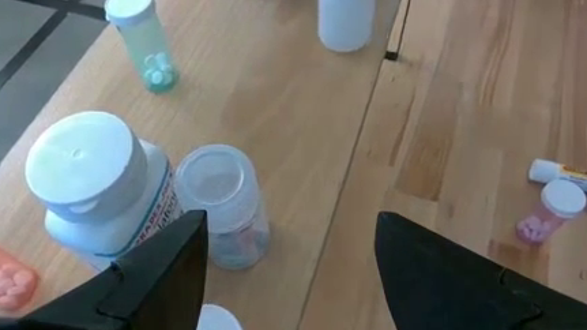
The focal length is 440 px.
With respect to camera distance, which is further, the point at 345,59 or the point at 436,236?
the point at 345,59

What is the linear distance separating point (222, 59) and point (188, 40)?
0.108 ft

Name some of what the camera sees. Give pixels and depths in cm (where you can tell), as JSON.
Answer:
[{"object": "clear vial", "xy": [224, 202]}, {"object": "wide white jar", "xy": [101, 184], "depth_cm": 14.4}]

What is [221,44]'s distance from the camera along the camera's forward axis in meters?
0.294

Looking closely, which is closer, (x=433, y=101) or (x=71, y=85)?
(x=71, y=85)

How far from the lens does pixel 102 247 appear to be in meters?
0.160

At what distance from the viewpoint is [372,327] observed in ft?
1.102

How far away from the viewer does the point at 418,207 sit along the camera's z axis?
38.6 cm

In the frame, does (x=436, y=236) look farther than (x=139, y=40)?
No

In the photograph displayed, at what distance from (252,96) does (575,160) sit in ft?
1.006

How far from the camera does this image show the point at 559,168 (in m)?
0.382

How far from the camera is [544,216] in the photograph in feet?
1.116

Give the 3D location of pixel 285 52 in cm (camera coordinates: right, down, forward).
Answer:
(-0.6, -7.3, 28.7)

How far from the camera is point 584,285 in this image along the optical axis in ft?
1.138

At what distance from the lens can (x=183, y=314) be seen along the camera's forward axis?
81mm

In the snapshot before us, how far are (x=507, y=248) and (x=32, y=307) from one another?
33.6cm

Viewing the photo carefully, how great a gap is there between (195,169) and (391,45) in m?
0.373

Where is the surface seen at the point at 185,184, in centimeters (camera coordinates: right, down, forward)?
(-4.2, 0.8, 16.9)
